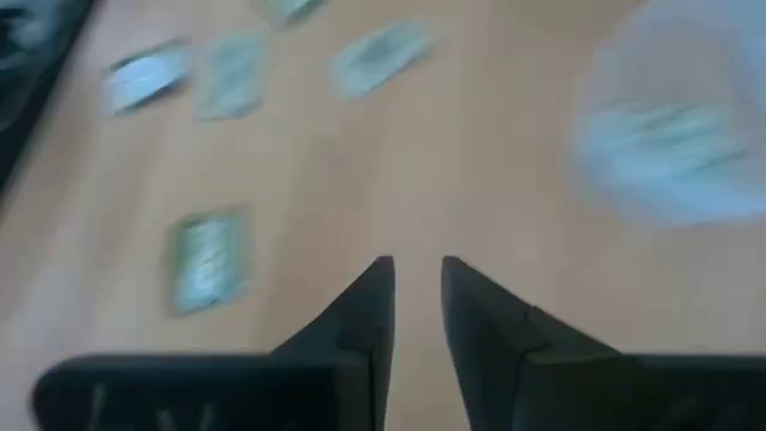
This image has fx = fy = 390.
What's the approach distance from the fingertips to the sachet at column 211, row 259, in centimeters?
9.4 cm
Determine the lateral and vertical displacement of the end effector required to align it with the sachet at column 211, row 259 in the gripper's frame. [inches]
4.2 in to the left, then 1.7 in down
